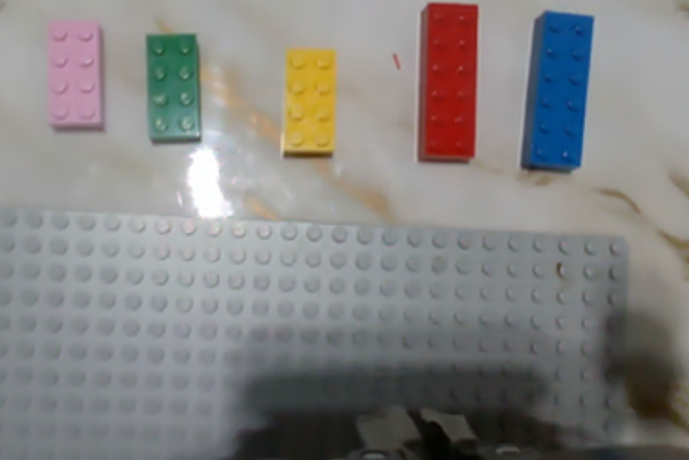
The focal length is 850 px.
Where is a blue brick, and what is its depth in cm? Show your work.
Pixel: (559, 70)
Endpoints: (550, 170), (564, 13)
Apparent span = √((564 - 550)² + (170 - 13)²) = 158 px
True span ≈ 5.0 cm
Distance = focal length × true span / apparent span = 850 × 5.0 / 158 = 26.9 cm
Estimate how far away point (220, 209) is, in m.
0.27
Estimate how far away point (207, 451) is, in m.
0.27
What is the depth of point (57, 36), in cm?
26.3
